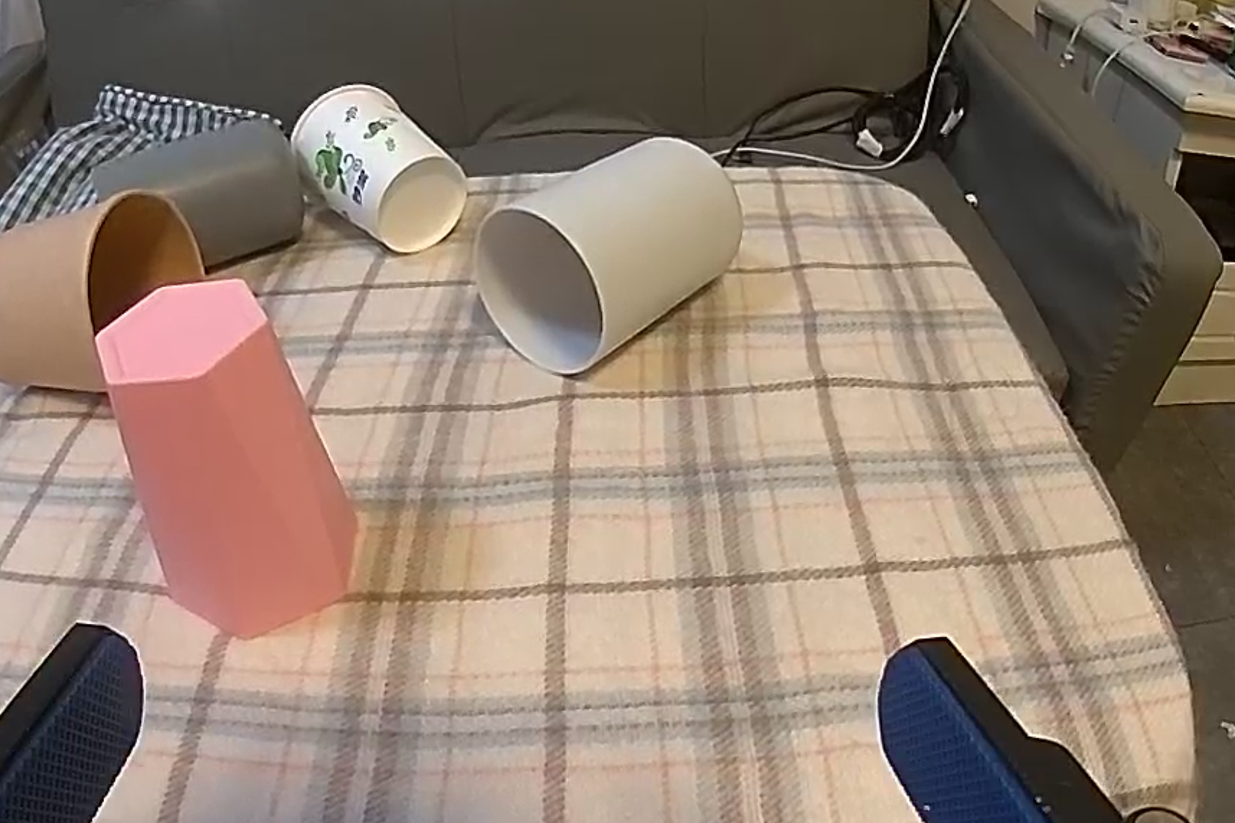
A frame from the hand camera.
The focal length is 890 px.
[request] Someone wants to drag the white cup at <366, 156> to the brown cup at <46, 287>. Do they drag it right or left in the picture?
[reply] left
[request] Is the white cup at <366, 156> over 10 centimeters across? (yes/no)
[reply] no
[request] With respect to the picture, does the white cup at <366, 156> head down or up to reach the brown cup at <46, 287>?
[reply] down
